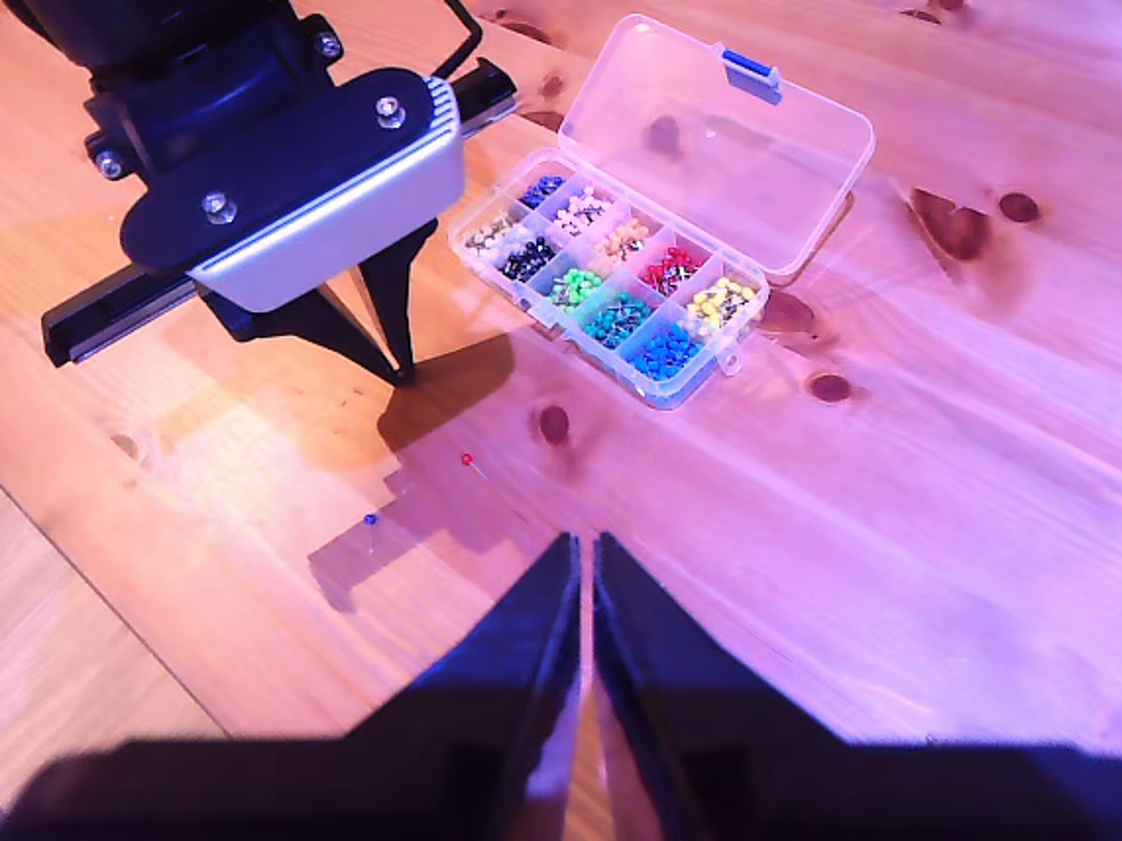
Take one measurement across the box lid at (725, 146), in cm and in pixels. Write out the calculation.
Physical size ≈ 12.4 cm
Opposite edges: (591, 74), (844, 211)
Size in the image = sqrt((844 - 591)^2 + (211 - 74)^2) = 288 px
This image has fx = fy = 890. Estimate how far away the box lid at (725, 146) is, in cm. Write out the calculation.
Depth = focal length * physical size / size in the image = 890 * 12.4 / 288 = 38.3 cm
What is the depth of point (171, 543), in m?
0.339
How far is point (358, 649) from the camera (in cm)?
30.3
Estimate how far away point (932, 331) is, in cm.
32.6
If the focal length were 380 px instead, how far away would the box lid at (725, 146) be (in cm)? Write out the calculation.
Depth = focal length * physical size / size in the image = 380 * 12.4 / 288 = 16.4 cm
